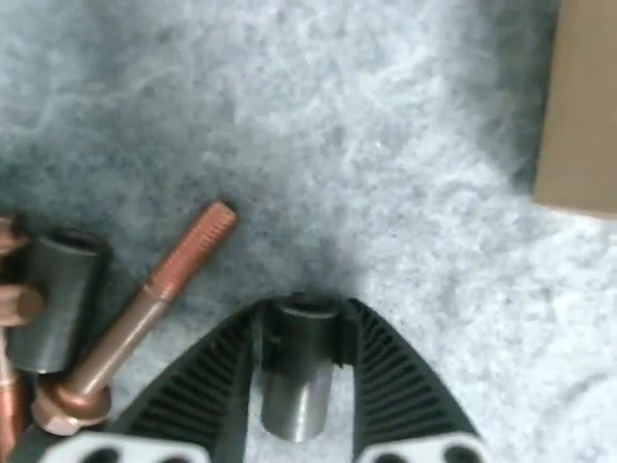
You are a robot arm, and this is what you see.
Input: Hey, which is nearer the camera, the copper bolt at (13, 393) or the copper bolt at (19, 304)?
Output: the copper bolt at (19, 304)
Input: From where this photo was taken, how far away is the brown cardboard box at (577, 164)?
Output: 88 mm
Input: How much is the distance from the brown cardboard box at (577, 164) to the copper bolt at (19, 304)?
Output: 124 mm
